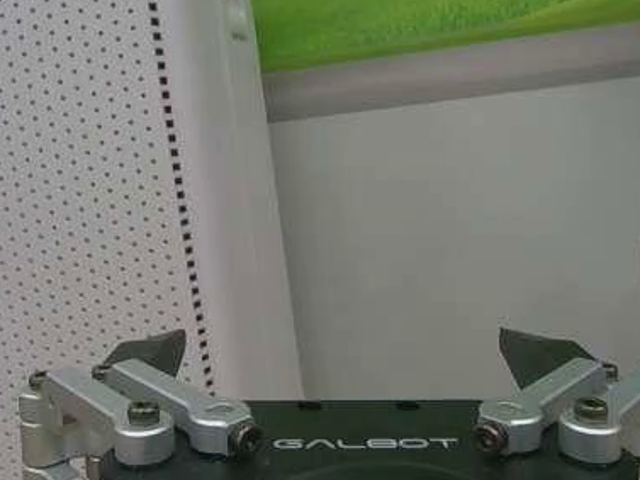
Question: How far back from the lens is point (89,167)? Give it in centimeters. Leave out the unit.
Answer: 64.9

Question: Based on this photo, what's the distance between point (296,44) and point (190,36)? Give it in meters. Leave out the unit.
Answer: 0.513

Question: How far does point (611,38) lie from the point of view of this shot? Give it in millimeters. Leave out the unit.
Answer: 1029

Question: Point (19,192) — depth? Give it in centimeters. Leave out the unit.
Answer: 66.8

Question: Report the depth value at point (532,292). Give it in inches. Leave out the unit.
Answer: 45.3

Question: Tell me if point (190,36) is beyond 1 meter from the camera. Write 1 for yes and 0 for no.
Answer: 0

